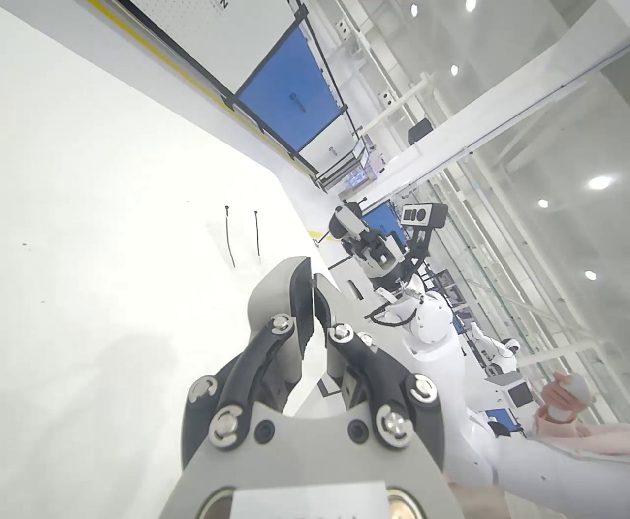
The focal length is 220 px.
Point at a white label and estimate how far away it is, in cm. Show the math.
Pixel: (353, 500)
Edge pixels: (233, 500), (387, 500)
Apparent span = 387 - 233 = 154 px
Real span ≈ 3.2 cm
Depth = focal length · real span / apparent span = 220 · 3.2 / 154 = 4.6 cm
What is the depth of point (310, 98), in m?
1.837
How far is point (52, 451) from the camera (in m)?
0.138
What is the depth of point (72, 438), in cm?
14.7
